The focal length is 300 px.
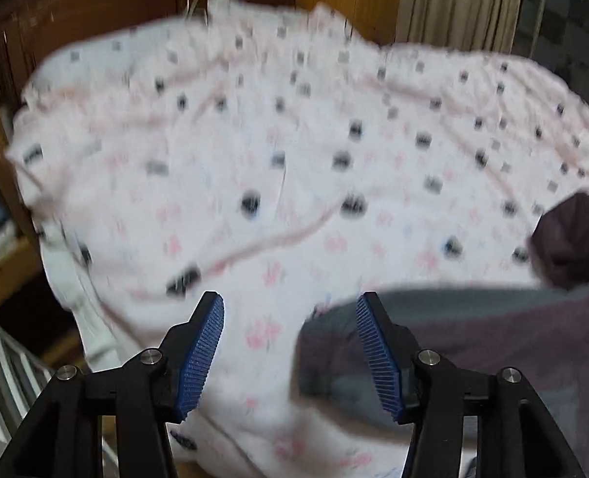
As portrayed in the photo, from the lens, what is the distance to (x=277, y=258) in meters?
0.253

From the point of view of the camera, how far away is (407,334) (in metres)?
0.089

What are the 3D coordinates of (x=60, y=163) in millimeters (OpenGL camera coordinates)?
(-273, 84, -261)

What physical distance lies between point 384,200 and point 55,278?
1.222 feet

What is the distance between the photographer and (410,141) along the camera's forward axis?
1.542 feet

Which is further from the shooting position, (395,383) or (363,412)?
(363,412)

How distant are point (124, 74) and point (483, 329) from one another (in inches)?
25.81

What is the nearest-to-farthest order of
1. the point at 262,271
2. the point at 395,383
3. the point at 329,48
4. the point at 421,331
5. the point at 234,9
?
the point at 395,383 < the point at 421,331 < the point at 262,271 < the point at 329,48 < the point at 234,9

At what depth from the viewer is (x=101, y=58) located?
472 millimetres

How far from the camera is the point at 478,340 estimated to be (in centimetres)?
19.4

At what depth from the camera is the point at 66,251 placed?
0.228 metres

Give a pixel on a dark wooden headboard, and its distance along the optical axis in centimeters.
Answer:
(91, 1), 56.5 centimeters

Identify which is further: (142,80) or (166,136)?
(142,80)

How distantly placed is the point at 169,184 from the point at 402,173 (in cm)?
30.3

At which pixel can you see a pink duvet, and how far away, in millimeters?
(286, 137), 417 millimeters

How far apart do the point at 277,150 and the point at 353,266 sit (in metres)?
0.207

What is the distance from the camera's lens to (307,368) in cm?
18.5

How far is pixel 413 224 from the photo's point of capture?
31.4cm

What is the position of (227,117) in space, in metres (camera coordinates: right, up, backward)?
(-0.103, 0.187, -0.424)
